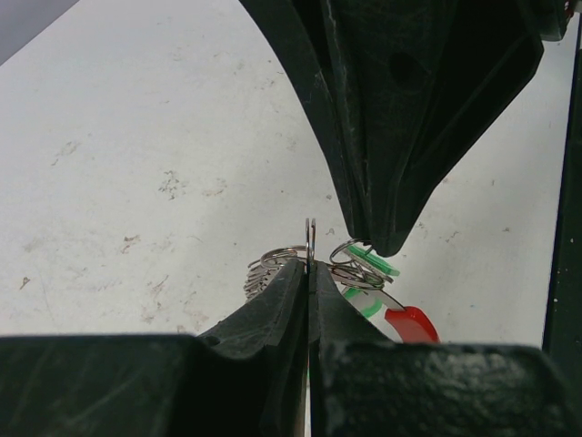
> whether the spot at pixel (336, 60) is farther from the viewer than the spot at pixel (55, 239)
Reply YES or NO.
NO.
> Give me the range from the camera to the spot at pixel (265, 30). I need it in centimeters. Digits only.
9.3
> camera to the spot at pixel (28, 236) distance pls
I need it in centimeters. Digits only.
39.5
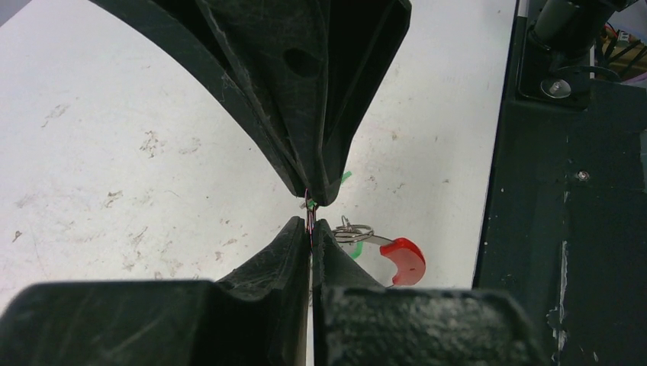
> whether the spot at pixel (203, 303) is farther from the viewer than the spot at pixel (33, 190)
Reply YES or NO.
NO.
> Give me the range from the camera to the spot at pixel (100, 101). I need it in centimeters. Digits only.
40.0
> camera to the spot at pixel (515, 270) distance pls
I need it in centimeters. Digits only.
27.5
